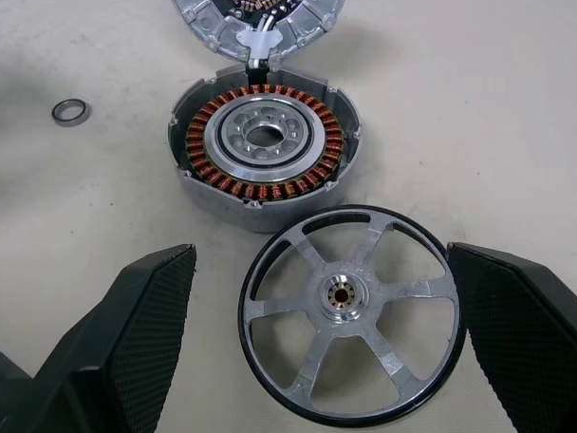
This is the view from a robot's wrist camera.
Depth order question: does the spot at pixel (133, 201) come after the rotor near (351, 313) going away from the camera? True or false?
True

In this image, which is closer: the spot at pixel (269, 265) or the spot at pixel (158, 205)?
The spot at pixel (269, 265)

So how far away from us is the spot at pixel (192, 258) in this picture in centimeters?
10.2 centimeters

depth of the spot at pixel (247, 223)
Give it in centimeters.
17.5 centimeters

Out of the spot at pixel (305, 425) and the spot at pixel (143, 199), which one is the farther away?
The spot at pixel (143, 199)

